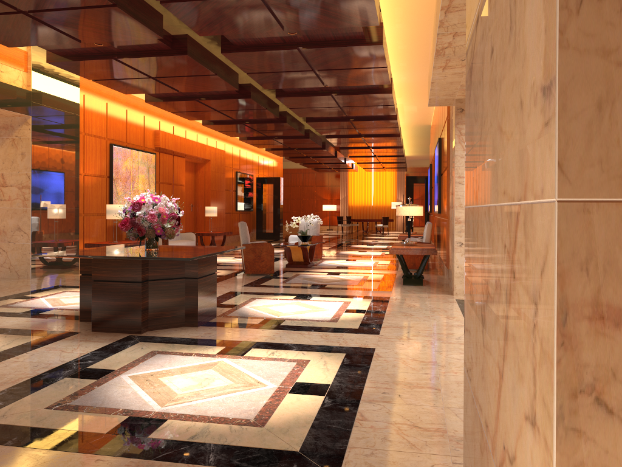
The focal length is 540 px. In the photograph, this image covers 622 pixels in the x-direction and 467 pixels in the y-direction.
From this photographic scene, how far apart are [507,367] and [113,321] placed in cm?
471

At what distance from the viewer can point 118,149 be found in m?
11.8

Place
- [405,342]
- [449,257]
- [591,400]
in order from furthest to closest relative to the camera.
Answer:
1. [449,257]
2. [405,342]
3. [591,400]

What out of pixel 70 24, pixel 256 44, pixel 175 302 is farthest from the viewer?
pixel 256 44

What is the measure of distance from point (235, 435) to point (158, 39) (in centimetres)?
562

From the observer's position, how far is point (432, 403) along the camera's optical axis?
3.30 metres

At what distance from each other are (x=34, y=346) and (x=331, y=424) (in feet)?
9.80

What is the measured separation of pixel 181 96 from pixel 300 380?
791 centimetres

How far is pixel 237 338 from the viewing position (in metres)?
4.94

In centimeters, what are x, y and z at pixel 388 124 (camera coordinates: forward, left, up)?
(1310, -189, 213)

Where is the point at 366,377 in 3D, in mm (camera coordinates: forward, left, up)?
(3795, -392, -1169)

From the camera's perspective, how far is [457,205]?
24.5 ft

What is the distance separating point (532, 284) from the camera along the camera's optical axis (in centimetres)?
86

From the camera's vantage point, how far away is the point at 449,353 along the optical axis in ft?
14.6

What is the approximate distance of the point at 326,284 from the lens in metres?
8.54

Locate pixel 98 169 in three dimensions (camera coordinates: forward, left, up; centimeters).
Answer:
(1109, 438, 88)

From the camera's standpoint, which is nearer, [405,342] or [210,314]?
[405,342]

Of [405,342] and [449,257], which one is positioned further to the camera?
[449,257]

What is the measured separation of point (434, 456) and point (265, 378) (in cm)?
150

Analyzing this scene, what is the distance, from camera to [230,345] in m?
4.70

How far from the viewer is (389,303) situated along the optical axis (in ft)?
22.6

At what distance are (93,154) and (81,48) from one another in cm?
390
